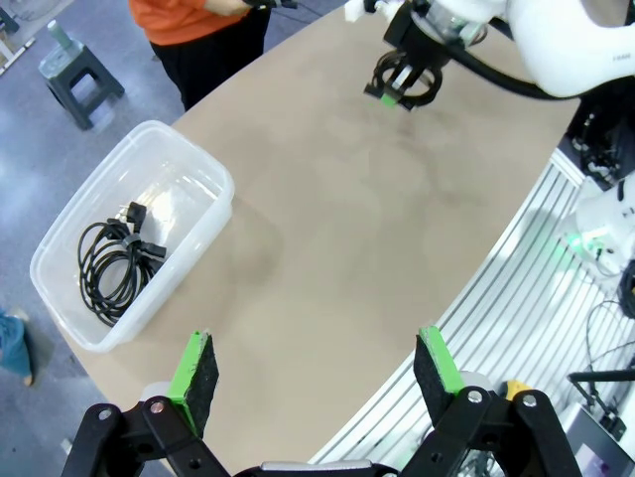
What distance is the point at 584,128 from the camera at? roughly 154.7 cm
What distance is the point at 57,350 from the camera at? roughly 134.6 cm
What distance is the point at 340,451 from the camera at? roughly 62.0 cm
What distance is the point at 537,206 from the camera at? roughly 76.9 cm
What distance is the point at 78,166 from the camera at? roughly 161.6 cm
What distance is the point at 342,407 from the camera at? roughly 50.9 cm
